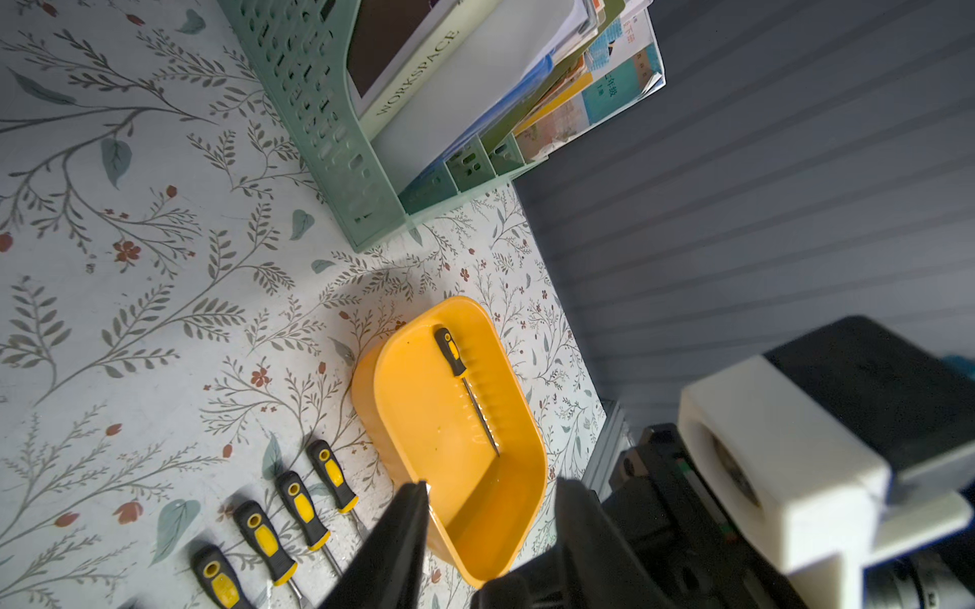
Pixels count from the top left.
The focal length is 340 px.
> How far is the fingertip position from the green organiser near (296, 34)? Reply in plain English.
Straight-line range from the fingertips to the green organiser near (296, 34): 33.0 centimetres.
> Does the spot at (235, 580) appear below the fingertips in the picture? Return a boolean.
True.
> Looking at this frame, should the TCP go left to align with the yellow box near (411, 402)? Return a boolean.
True
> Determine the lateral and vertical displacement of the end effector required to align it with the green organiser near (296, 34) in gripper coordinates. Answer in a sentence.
To line the gripper up with the green organiser near (296, 34) in its own frame, it should move 14.6 centimetres left and 14.3 centimetres up.
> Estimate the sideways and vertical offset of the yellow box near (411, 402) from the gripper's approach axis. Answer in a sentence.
In the gripper frame, pointing the fingers straight at the yellow box near (411, 402) calls for a shift of 7.7 centimetres left and 15.4 centimetres down.
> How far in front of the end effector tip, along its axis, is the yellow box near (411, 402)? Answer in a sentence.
Projected onto the approach axis, the distance from the fingertips to the yellow box near (411, 402) comes to 20.7 centimetres.
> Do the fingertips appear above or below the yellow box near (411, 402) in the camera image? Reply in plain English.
The fingertips appear below the yellow box near (411, 402) in the camera image.
